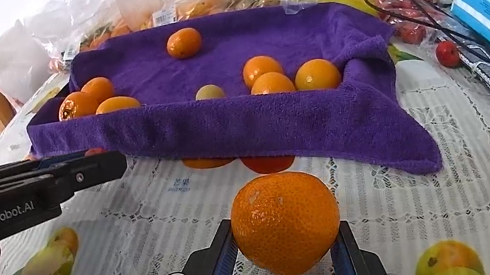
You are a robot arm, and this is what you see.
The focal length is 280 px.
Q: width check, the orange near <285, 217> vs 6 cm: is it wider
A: no
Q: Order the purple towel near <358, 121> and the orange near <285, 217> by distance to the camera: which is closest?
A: It looks like the orange is nearer.
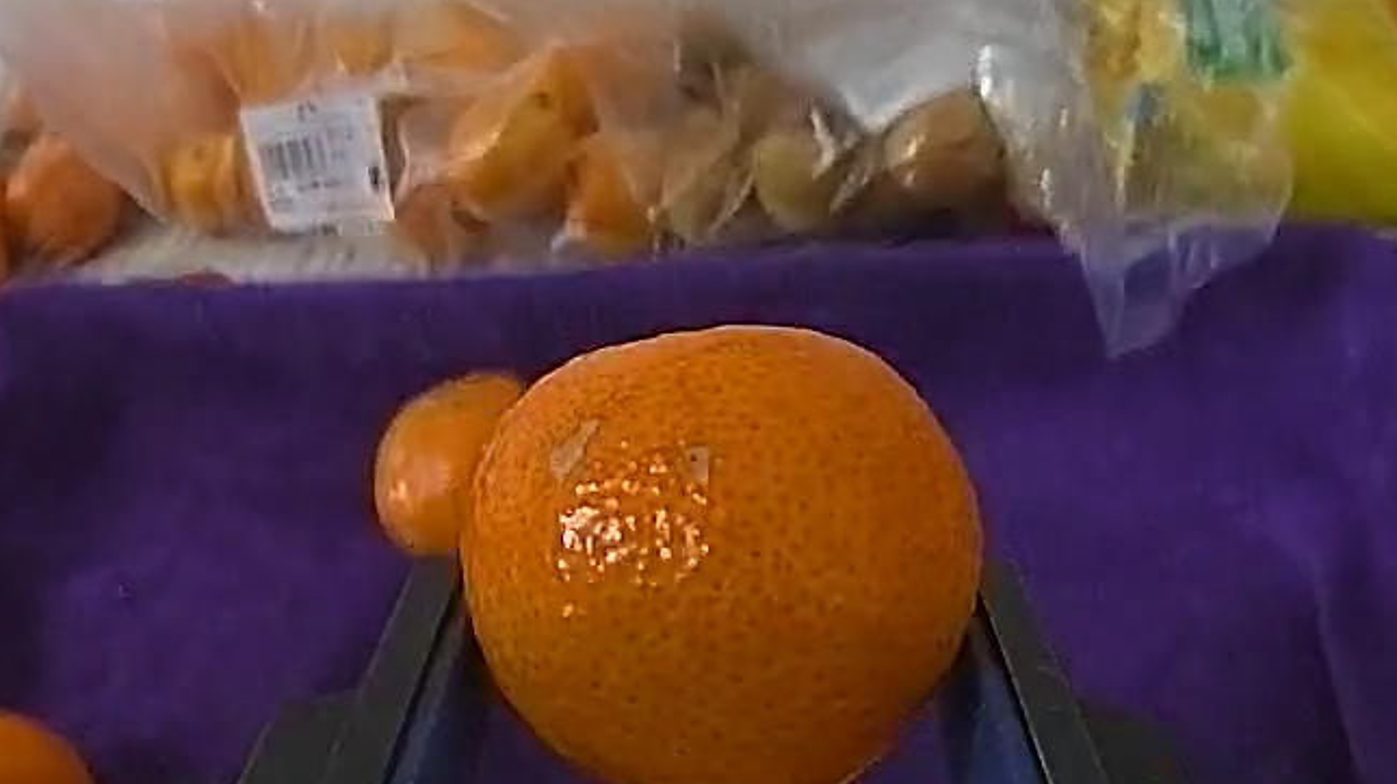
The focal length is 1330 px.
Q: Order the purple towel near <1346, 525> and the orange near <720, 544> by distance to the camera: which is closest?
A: It looks like the orange is nearer.
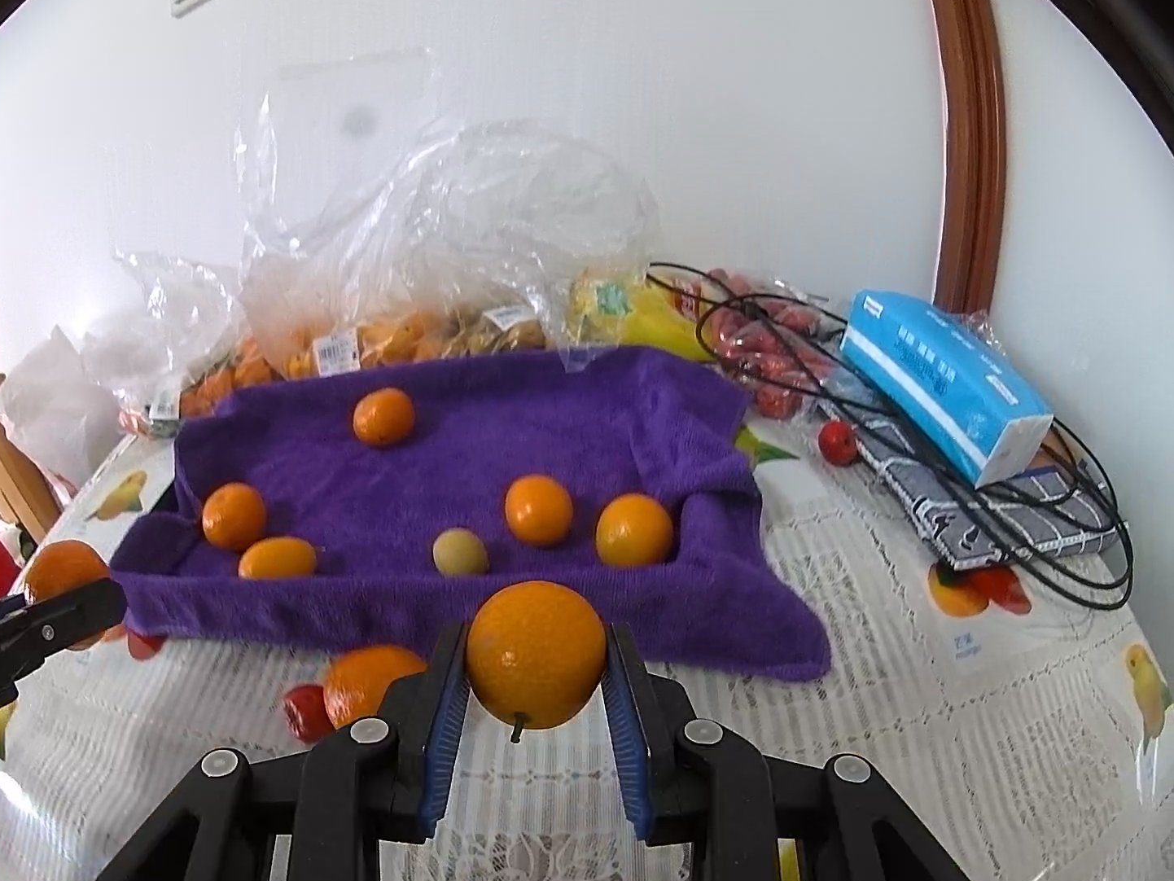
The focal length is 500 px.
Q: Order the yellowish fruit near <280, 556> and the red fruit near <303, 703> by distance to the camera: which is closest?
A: It looks like the red fruit is nearer.
